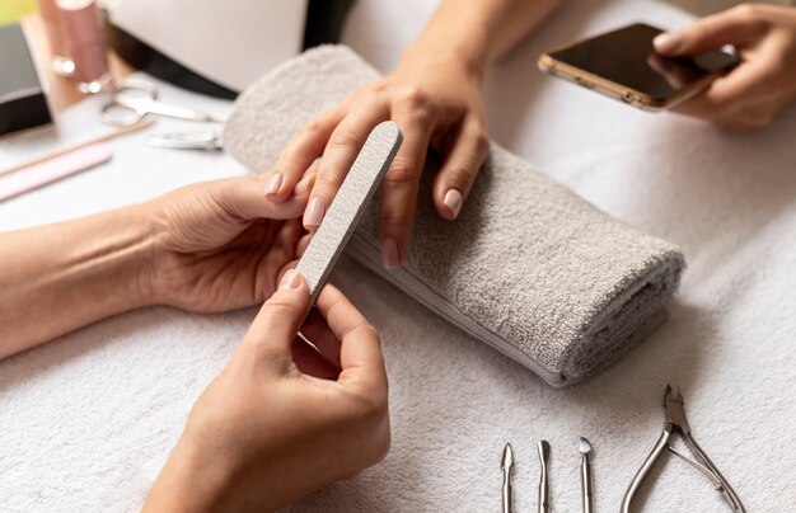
Question: What is the longest measurement of the black smartphone? Tell me briefly.
Answer: around 0.141 meters

Question: How long is the scissors at (145, 106) please? Tell me briefly.
Answer: Around 0.098 meters, longest side.

Question: how wide the black smartphone is? Tell me briefly.
Answer: 0.060 meters

Question: How wide do my fingers need to spread to hold the nail file at (349, 206)? Answer in a sentence.
Answer: It's about 0.019 meters across.

Question: i need the depth for the scissors at (145, 106)
Tell me briefly.
Answer: Looks like 1.088 meters.

Question: distance camera the black smartphone
Tell me briefly.
Answer: 0.976 meters, roughly.

